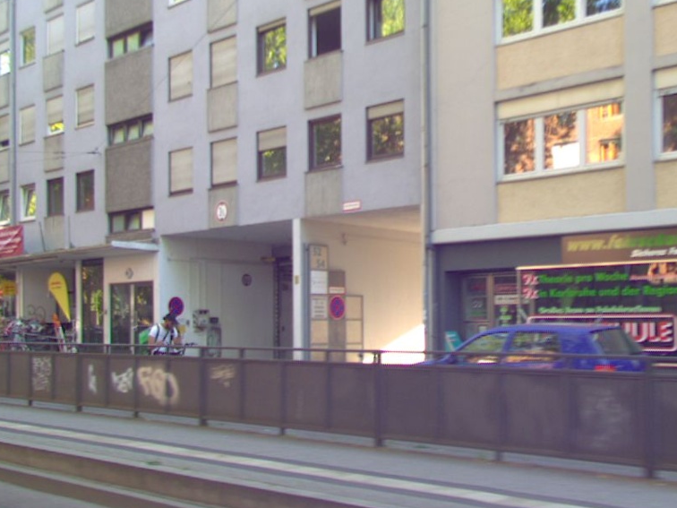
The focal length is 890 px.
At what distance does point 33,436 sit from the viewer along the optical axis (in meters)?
9.76

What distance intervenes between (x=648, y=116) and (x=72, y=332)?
2082cm

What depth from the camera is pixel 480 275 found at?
64.2 feet

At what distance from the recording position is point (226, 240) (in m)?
27.7

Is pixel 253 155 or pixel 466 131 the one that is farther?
pixel 253 155

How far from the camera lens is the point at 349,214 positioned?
21.7 metres

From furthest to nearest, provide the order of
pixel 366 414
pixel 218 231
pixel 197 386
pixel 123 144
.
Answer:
pixel 123 144 → pixel 218 231 → pixel 197 386 → pixel 366 414

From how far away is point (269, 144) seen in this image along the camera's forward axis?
78.7 feet

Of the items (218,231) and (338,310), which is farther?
(218,231)

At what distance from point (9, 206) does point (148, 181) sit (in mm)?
9115

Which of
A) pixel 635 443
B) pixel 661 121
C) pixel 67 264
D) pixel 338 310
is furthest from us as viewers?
pixel 67 264

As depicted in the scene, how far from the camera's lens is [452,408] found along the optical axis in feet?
26.6

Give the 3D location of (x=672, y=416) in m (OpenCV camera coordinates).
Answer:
(2.57, 1.21, 6.69)

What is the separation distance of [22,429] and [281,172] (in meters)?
15.6

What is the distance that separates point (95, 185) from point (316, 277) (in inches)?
407

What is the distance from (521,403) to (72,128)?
26.1 m

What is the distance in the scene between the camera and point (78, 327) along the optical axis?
3024 cm

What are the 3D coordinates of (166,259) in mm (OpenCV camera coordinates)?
(-5227, 177, 27419)

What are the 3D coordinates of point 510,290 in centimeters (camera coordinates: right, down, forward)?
(369, 77, 1897)

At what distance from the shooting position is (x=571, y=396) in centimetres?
729

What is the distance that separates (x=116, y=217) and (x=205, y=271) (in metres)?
3.41

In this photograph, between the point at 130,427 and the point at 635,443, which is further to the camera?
the point at 130,427

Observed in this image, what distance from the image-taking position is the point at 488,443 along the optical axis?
7901 mm
